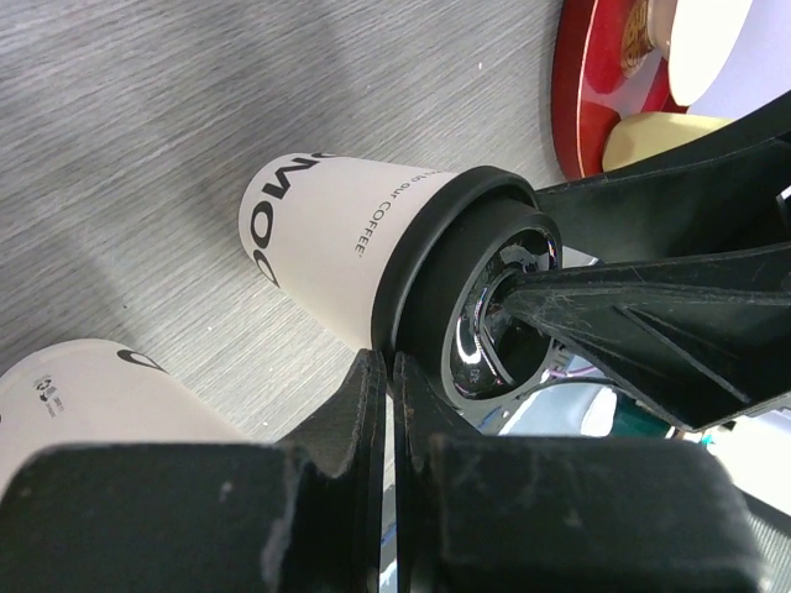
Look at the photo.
How long is a straight line from the fingertips to the paper cup at column 80, row 389? Use centimetres. A rough figure will do.
=> 10cm
